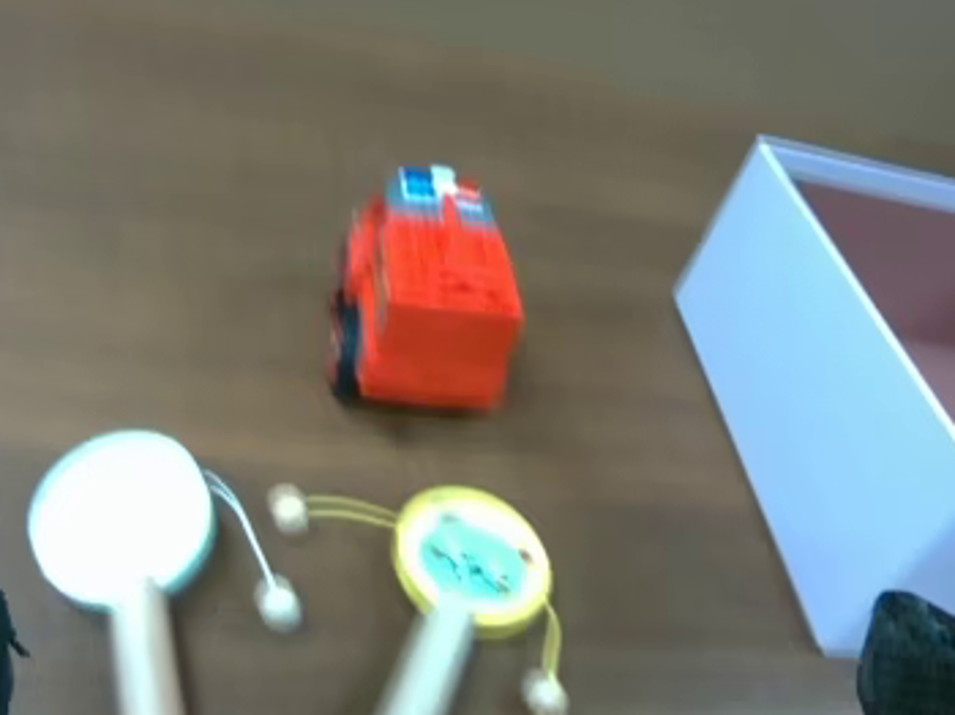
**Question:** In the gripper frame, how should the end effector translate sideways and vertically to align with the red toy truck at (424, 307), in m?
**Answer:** left: 0.005 / down: 0.050

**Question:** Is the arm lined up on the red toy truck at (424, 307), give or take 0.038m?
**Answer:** no

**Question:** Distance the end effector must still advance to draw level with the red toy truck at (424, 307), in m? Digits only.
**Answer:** 0.189

